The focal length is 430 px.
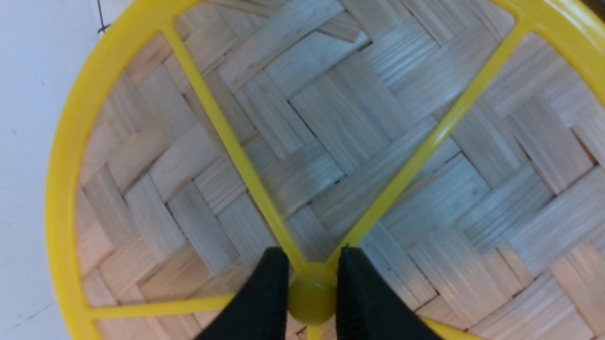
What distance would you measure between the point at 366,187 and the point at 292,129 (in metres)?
0.029

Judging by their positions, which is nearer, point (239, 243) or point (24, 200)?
point (239, 243)

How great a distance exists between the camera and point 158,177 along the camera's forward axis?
14.2 centimetres

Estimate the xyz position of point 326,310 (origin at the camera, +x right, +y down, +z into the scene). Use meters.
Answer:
(0.006, 0.035, 0.109)

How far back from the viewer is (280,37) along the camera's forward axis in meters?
0.135

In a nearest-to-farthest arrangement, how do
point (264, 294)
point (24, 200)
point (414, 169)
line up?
point (264, 294) → point (414, 169) → point (24, 200)

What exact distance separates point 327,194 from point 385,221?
0.018m

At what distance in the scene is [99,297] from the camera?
147 millimetres

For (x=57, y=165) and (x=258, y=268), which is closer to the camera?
(x=258, y=268)

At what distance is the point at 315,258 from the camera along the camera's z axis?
123mm

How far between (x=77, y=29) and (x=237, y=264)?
10.44 inches

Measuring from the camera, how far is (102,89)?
0.144 metres

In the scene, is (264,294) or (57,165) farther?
(57,165)

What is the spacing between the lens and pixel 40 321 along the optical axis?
0.856ft

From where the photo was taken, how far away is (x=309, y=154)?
0.129 m

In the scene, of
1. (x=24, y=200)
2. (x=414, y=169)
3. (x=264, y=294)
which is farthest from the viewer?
(x=24, y=200)

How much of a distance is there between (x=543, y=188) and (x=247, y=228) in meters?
0.084

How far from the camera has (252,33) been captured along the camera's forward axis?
13.8 cm

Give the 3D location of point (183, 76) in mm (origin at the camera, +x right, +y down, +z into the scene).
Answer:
(-40, -33, 141)

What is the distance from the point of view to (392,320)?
0.080 m

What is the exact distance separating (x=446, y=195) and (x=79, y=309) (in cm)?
12.8

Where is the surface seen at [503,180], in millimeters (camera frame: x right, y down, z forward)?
(54, 1, 116)

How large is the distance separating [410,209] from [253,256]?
49 mm
